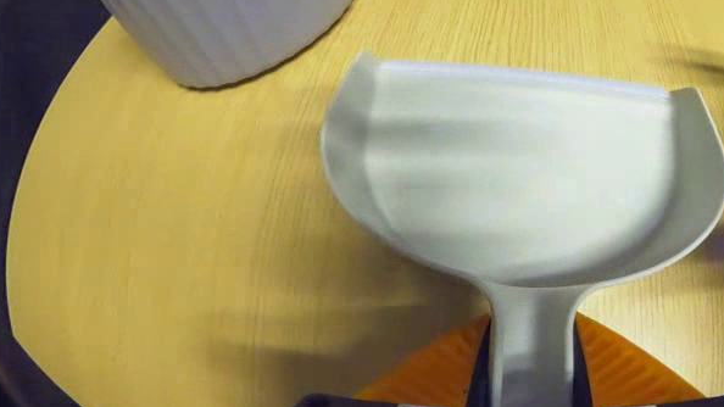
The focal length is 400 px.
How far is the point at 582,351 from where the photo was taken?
0.096 m

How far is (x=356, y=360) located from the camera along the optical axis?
17.9cm

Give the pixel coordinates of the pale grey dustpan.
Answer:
(529, 173)

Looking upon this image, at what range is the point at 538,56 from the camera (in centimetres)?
21.4

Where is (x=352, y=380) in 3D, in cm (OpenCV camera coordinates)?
(-1.3, 9.6, 17.6)

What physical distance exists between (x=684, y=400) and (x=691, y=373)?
0.110 m

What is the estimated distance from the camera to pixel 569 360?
0.093 metres

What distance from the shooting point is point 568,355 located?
0.308ft

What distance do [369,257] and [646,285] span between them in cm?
13.8

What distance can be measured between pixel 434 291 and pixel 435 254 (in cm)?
2.4

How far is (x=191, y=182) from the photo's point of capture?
242mm

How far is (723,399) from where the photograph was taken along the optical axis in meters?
0.048

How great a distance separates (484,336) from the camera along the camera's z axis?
0.118 metres

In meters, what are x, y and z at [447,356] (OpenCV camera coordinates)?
(0.023, 0.054, 0.111)

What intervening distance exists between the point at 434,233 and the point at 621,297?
3.79 inches

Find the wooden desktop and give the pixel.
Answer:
(188, 227)
